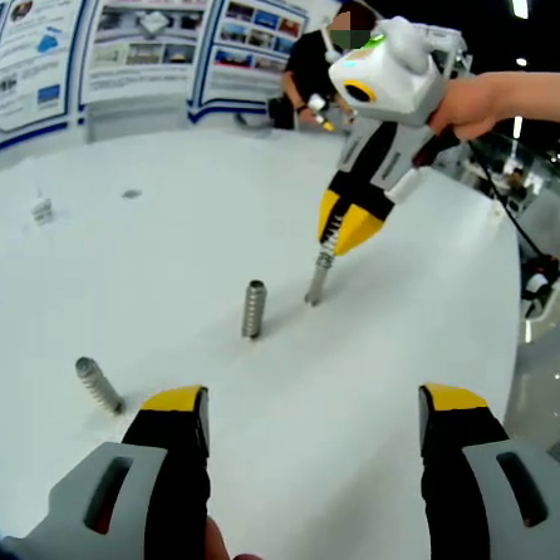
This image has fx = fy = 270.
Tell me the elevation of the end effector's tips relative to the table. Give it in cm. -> 7.3
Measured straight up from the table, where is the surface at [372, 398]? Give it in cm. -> 0.0
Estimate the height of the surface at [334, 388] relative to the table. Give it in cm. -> 0.0
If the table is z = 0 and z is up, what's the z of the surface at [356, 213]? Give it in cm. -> 10.8
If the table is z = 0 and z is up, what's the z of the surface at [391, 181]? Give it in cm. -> 14.1
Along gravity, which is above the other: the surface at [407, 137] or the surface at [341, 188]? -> surface at [407, 137]
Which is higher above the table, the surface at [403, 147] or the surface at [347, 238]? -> surface at [403, 147]
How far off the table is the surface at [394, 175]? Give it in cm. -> 14.6
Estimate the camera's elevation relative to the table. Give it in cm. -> 18.4
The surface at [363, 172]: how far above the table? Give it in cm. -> 13.3
